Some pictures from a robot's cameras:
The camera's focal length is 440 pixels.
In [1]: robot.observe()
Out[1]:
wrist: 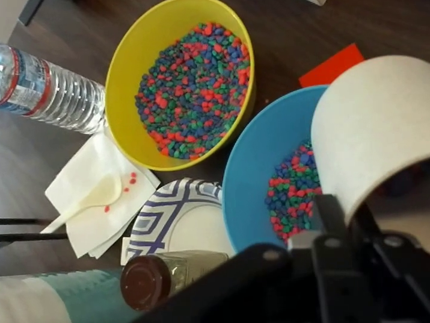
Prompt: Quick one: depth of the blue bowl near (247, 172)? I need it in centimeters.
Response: 40.2 centimeters

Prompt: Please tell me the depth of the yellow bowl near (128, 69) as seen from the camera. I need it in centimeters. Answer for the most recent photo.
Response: 49.7 centimeters

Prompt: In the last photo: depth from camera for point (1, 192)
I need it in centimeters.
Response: 67.0 centimeters

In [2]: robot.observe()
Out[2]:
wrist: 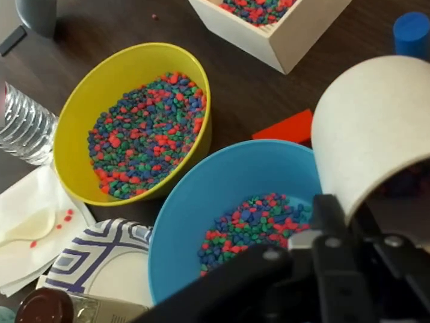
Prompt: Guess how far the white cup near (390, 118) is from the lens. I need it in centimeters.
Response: 14.8 centimeters

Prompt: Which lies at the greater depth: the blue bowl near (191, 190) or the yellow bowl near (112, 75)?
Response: The yellow bowl

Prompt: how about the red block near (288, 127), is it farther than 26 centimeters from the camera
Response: Yes

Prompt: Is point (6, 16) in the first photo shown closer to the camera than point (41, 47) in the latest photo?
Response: No

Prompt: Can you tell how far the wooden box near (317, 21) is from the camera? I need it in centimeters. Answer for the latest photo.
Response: 44.6 centimeters

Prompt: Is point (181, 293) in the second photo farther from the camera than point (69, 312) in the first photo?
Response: No

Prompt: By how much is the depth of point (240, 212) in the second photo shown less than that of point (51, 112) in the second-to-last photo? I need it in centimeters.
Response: 9.5 centimeters

